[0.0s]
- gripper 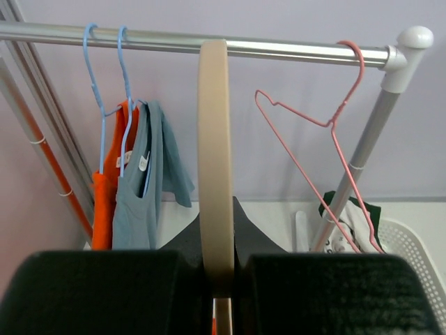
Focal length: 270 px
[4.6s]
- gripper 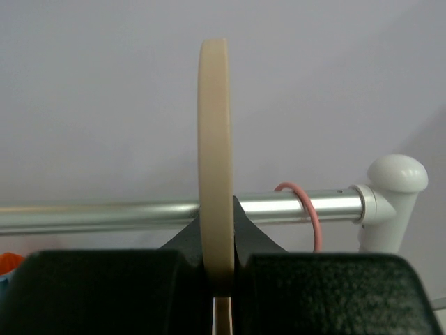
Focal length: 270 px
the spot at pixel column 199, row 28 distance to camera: 0.322m
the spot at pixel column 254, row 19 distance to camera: 0.328m
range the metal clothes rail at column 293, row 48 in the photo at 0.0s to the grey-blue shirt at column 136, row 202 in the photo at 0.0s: 0.253m
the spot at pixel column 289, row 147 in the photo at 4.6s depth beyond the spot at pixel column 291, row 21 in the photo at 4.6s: 0.084m
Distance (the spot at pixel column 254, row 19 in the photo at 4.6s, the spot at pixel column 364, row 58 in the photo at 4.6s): 0.167m
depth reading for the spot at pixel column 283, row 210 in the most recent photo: 0.163m
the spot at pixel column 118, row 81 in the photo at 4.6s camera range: 0.333m
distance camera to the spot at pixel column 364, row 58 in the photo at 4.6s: 0.376m
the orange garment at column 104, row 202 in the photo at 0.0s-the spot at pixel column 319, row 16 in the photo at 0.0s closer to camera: the orange garment at column 104, row 202 in the photo at 0.0s
